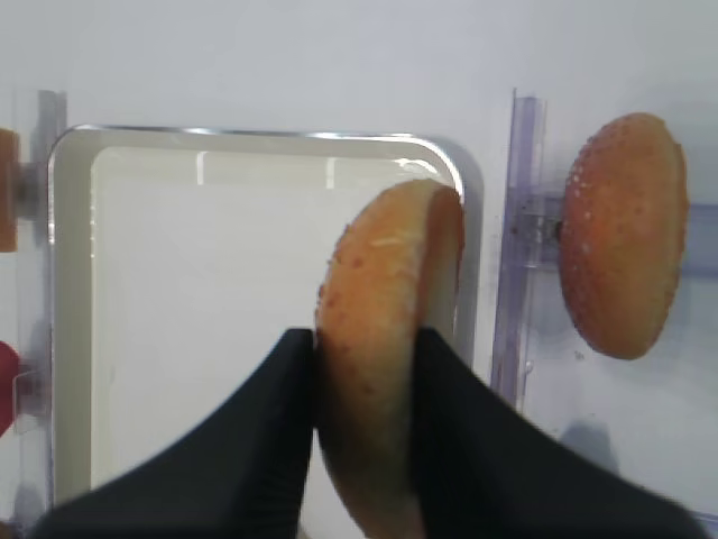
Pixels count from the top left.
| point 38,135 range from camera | 37cm. |
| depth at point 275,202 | 32cm. |
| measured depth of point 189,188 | 34cm. |
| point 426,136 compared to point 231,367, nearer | Point 426,136. |
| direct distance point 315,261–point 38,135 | 22cm. |
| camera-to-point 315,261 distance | 32cm. |
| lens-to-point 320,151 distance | 31cm. |
